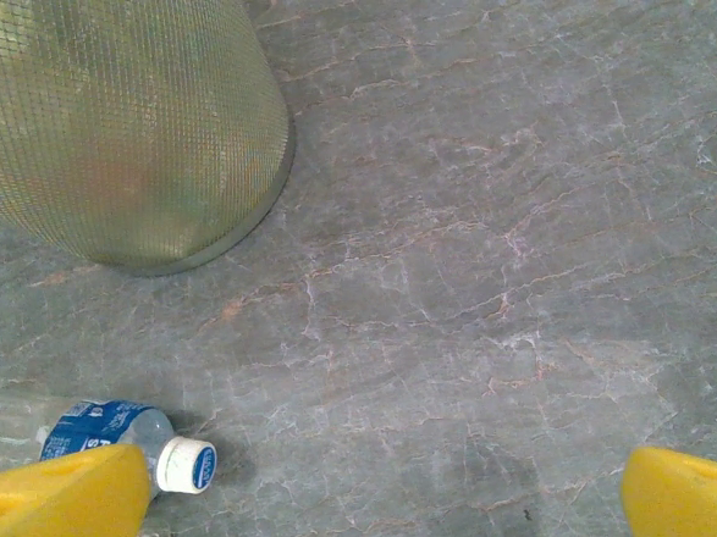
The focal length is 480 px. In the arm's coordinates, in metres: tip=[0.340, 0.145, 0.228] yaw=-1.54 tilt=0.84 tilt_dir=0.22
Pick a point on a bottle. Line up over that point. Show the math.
Bottle: at (32, 426)
Going straight down, the gripper lands at: (457, 470)
Error right in the image ~ -0.251 m
Error up in the image ~ 0.024 m
Image right, in the arm's axes = (cos(yaw), sin(yaw)) = (cos(-1.54), sin(-1.54)) = (0.031, -1.000)
Image up, in the arm's axes = (-sin(yaw), cos(yaw)) = (1.000, 0.031)
Move = error right * image right + error up * image up = -0.251 * (0.031, -1.000) + 0.024 * (1.000, 0.031) = (0.016, 0.252) m
New position = tip + move = (0.340, 0.145) + (0.016, 0.252) = (0.356, 0.397) m
Length of the move = sqrt(0.016**2 + 0.252**2) = 0.253 m
Already lined up (within 0.02 m)? 0.253 >= 0.02, so no
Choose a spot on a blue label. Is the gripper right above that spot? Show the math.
Blue label: at (92, 424)
Going straight down, the gripper lands at: (457, 470)
Error right in the image ~ -0.208 m
Error up in the image ~ 0.024 m
Image right, in the arm's axes = (cos(yaw), sin(yaw)) = (cos(-1.54), sin(-1.54)) = (0.031, -1.000)
Image up, in the arm's axes = (-sin(yaw), cos(yaw)) = (1.000, 0.031)
Move = error right * image right + error up * image up = -0.208 * (0.031, -1.000) + 0.024 * (1.000, 0.031) = (0.018, 0.209) m
New position = tip + move = (0.340, 0.145) + (0.018, 0.209) = (0.358, 0.354) m
Length of the move = sqrt(0.018**2 + 0.209**2) = 0.210 m
Lined up (within 0.02 m)? 0.210 >= 0.02, so no
